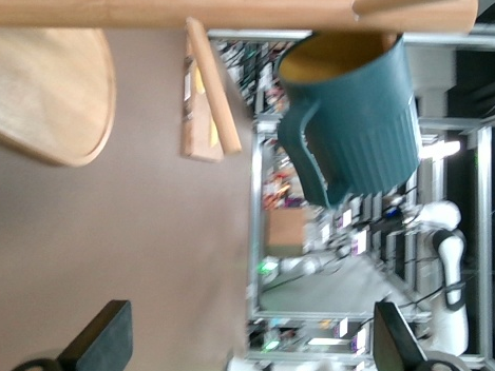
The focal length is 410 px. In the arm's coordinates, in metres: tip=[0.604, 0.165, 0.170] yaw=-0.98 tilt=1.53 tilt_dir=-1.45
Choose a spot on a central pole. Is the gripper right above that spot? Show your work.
Central pole: pixel (213, 5)
Where the gripper would land: left of the picture
Gap right in the picture ≈ 0.121 m
Gap up in the picture ≈ 0.093 m
Picture right, in the arm's axes = (cos(yaw), sin(yaw)) = (cos(-0.98), sin(-0.98)) = (0.557, -0.830)
Picture up, in the arm's axes = (-sin(yaw), cos(yaw)) = (0.830, 0.557)
Move = gap right × picture right + gap up × picture up = 0.121 × (0.557, -0.830) + 0.093 × (0.830, 0.557) = (0.145, -0.049) m
Target = tip + move = (0.604, 0.165) + (0.145, -0.049) = (0.749, 0.116) m
Distance to move = √(0.145² + (-0.049)²) = 0.153 m
Lined up (within 0.02 m)? 0.153 ≥ 0.02, so no
